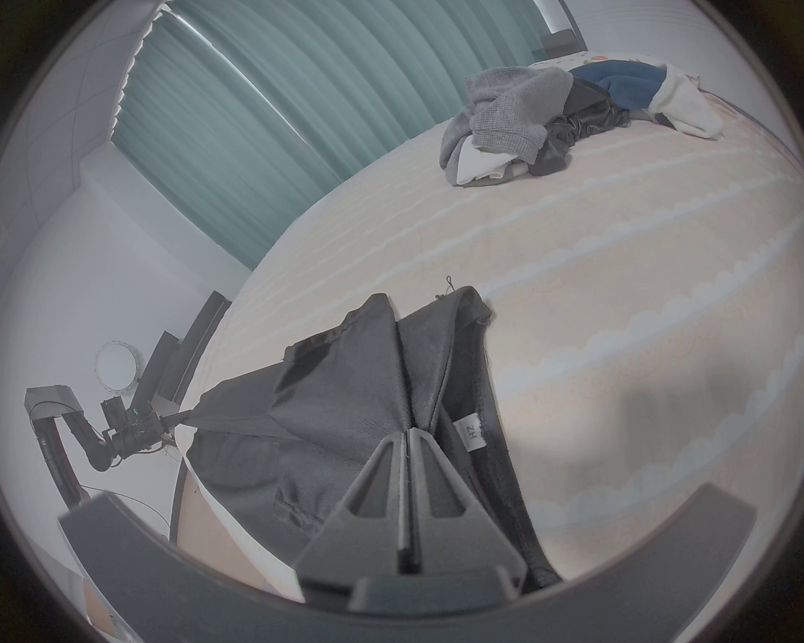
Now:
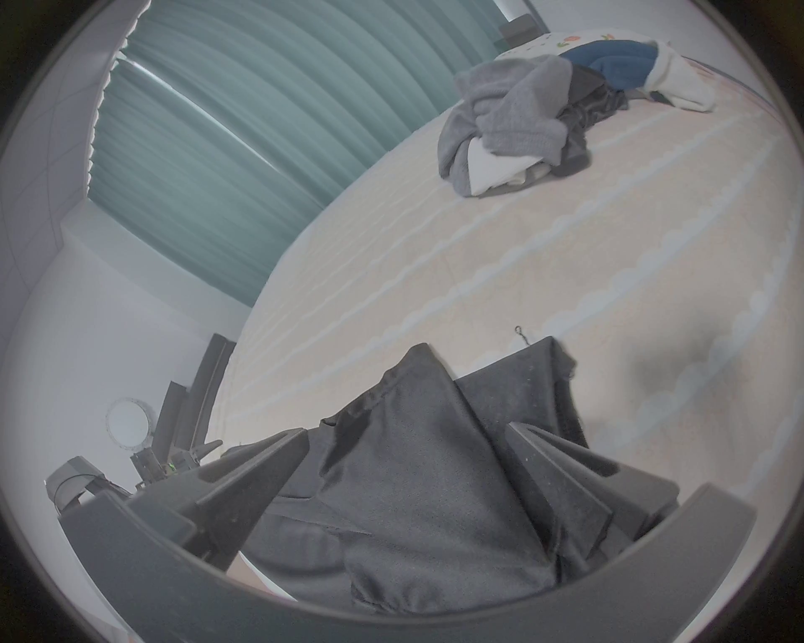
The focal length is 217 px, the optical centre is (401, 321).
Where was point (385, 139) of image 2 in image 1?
[410, 127]
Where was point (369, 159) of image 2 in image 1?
[391, 144]
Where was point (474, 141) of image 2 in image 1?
[469, 137]
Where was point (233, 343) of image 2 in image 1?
[229, 302]
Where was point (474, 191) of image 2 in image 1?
[458, 180]
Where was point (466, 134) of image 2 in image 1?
[465, 131]
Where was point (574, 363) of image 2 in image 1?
[492, 314]
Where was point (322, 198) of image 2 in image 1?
[342, 174]
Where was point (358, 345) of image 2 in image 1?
[335, 296]
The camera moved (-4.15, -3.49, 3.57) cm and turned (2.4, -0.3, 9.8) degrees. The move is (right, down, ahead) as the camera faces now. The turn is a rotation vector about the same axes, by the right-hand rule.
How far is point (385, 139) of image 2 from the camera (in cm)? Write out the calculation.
In image 1: (410, 127)
Lens distortion: too large to triangulate
Depth: about 109.2 cm
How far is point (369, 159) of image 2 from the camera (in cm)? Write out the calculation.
In image 1: (391, 144)
Lens distortion: too large to triangulate
Depth: about 119.0 cm
